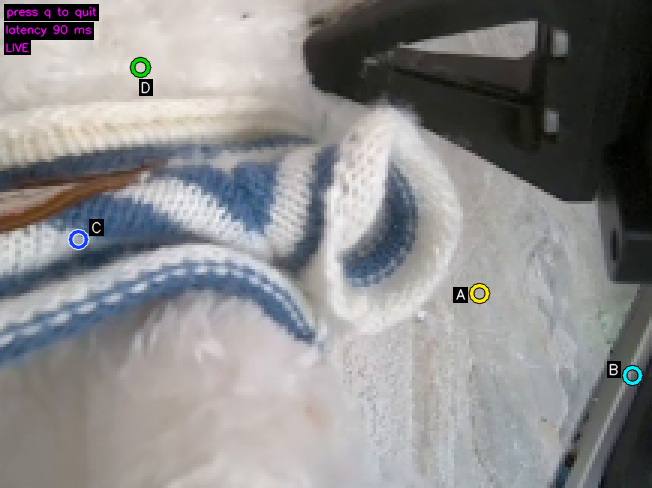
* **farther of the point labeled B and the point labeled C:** point labeled B
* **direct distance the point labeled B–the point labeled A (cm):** 12.0
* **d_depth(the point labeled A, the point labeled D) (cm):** 23.4
